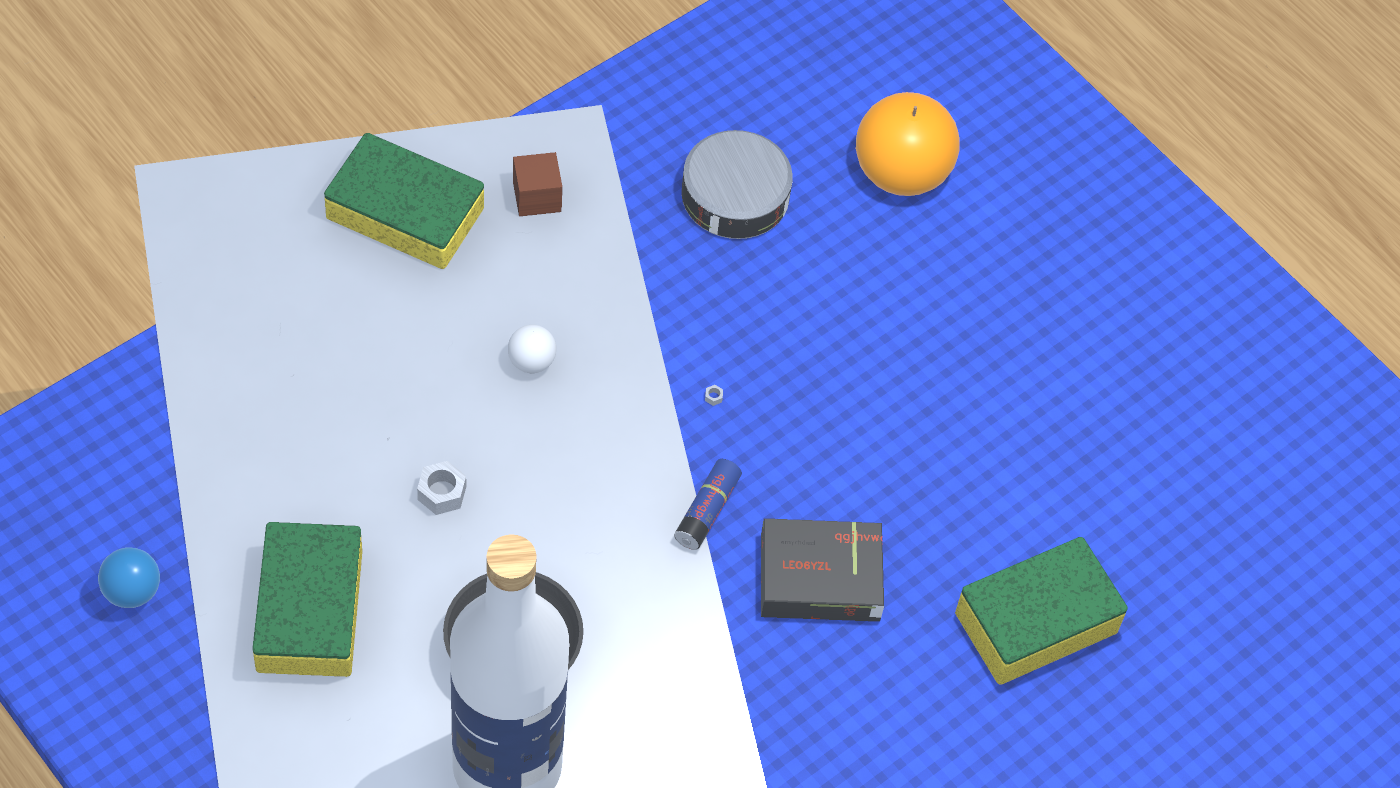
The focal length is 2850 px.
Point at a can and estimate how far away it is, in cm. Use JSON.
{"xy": [736, 184], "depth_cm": 220.4}
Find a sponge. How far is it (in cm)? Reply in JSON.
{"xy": [404, 200], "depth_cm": 217.6}
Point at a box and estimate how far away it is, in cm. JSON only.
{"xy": [822, 570], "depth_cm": 204.2}
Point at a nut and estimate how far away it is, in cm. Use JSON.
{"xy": [714, 390], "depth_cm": 214.2}
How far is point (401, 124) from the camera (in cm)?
300.9
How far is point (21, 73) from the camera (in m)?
3.011
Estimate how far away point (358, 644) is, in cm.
201.4
